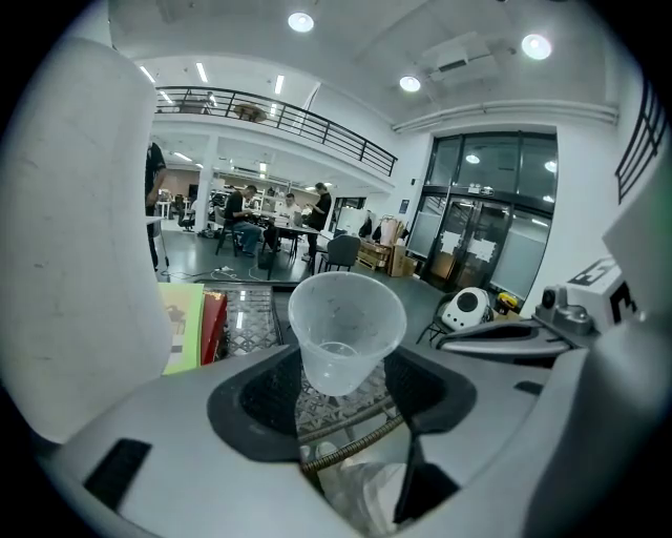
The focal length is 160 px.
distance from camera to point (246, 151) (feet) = 11.4
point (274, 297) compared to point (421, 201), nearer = point (274, 297)
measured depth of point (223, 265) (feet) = 6.6
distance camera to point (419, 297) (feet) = 9.4
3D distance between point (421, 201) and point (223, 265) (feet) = 17.4
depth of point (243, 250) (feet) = 8.6
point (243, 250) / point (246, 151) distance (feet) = 10.4
